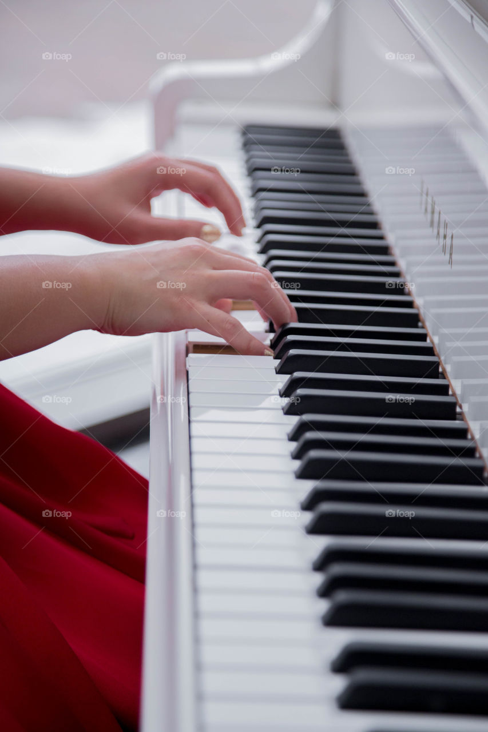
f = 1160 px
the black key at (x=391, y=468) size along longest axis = 8.9 cm
